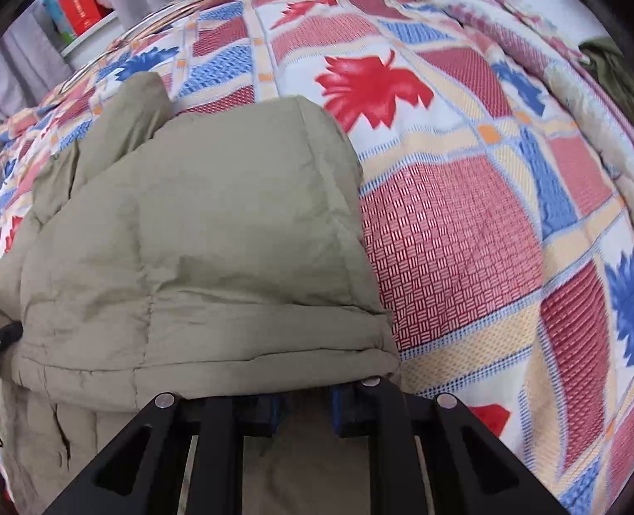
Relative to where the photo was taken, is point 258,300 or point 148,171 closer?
point 258,300

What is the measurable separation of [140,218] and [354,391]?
5.00 inches

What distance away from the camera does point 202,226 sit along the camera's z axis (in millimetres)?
101

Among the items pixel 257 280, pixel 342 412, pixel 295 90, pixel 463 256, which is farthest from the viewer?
pixel 295 90

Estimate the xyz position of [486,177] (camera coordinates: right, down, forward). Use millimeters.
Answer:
(105, -50, 128)

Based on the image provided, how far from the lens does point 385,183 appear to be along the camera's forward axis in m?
0.144

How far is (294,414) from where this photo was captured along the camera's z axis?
3.45 inches

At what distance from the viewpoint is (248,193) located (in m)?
0.104

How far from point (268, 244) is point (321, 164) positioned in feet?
0.153

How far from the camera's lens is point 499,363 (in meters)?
0.091

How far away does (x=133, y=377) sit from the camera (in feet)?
0.268

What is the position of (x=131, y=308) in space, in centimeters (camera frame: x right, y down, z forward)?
(-8.6, 2.3, 9.5)

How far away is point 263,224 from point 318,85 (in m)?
0.169

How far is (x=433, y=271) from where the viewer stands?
11.8cm

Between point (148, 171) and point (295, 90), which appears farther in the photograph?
point (295, 90)

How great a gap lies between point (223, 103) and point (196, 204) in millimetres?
177

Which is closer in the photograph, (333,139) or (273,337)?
(273,337)

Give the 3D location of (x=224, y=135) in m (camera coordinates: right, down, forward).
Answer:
(-0.048, -0.065, 0.119)

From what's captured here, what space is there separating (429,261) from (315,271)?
6.1 centimetres

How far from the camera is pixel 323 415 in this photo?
0.088 metres

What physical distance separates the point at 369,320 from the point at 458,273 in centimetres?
5.5

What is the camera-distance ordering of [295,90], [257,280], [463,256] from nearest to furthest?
[257,280] < [463,256] < [295,90]

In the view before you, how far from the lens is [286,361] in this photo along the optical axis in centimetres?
8.0
